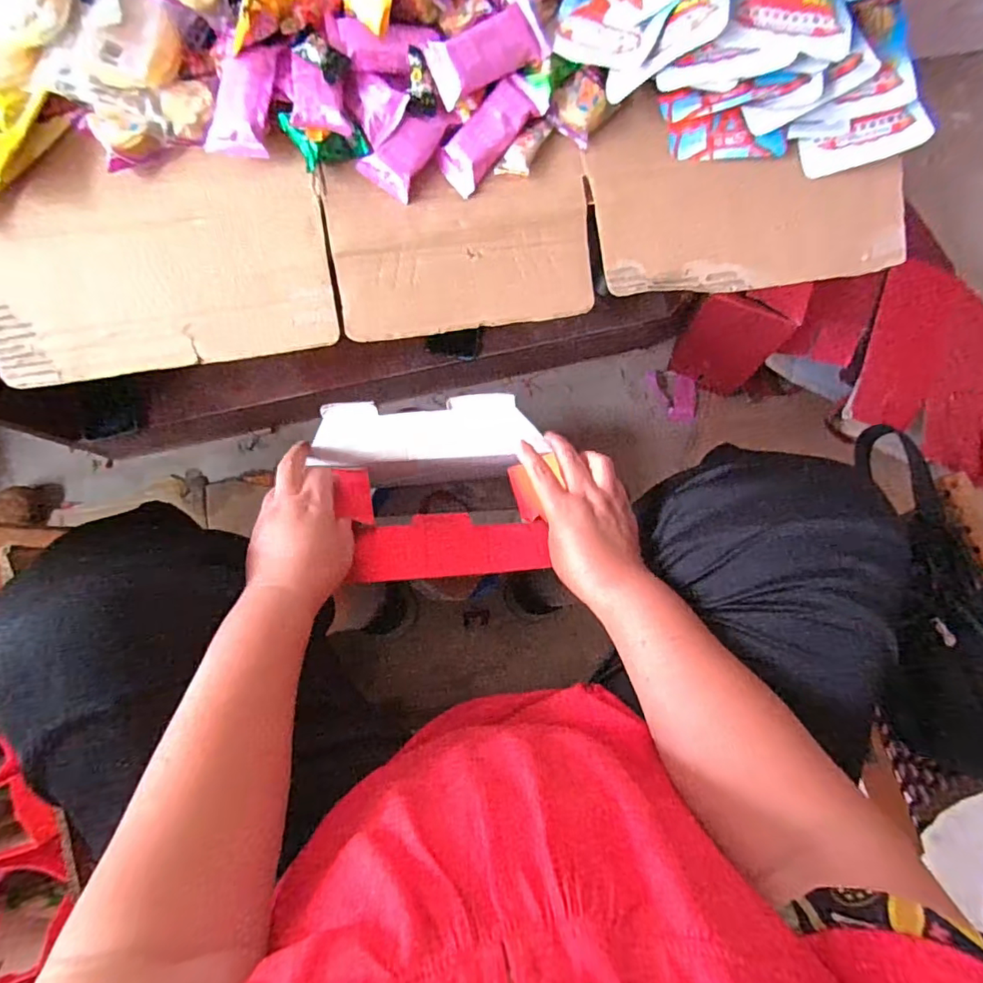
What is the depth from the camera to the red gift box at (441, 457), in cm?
51.9
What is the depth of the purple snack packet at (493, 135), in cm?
43.6
